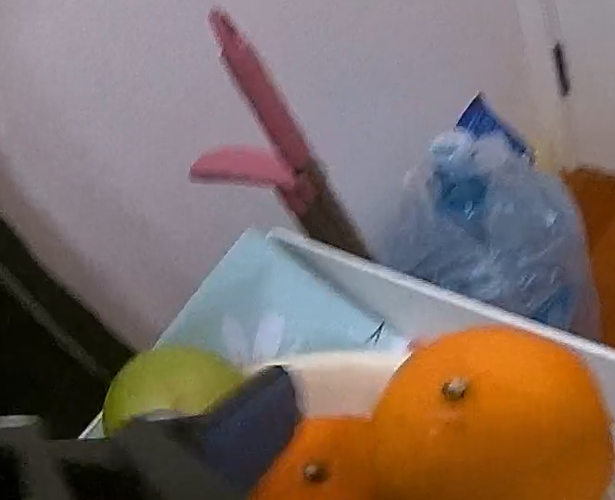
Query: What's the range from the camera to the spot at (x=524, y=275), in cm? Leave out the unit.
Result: 76.2
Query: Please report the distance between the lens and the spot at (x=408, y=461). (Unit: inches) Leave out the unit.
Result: 5.6
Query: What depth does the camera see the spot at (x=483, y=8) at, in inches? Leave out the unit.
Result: 43.0
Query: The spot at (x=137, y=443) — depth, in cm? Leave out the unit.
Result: 9.0
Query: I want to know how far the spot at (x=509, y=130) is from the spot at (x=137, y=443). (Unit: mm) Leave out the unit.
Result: 1217
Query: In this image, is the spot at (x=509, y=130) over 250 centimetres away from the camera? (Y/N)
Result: N
